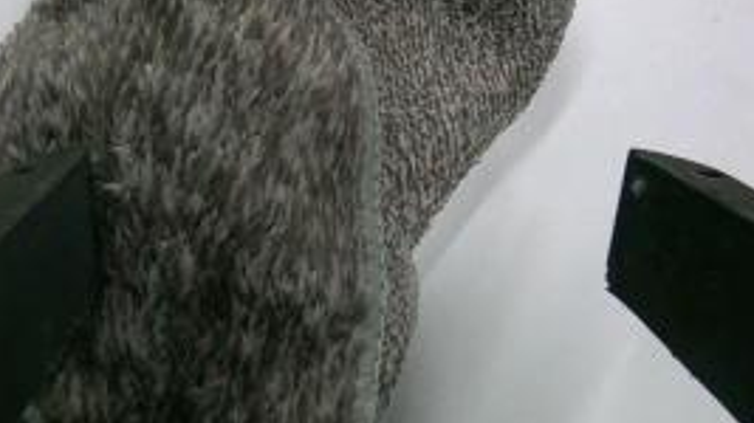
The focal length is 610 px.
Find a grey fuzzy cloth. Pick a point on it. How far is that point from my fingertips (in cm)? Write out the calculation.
Where the fingertips would meet: at (355, 170), depth ≈ 11.2 cm
Grey fuzzy cloth: at (283, 40), depth ≈ 10.4 cm
Ahead = object depth − fingertip depth = 10.4 − 11.2 = -0.8 cm
Right of the fingertips ≈ -1.3 cm
Down from the fingertips ≈ -2.2 cm
Distance = √(ahead² + right² + down²) = √((-0.8)² + (-1.3)² + (-2.2)²) = 2.7 cm
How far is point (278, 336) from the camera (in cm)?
9.8
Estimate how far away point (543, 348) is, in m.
0.141
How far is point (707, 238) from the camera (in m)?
0.074
